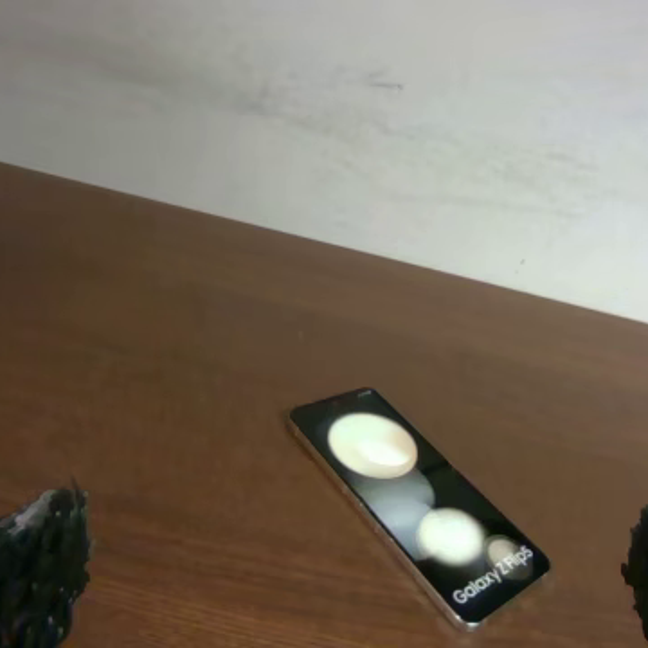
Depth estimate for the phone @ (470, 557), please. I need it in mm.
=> ~304 millimeters
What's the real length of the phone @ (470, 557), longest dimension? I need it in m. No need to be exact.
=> ~0.16 meters
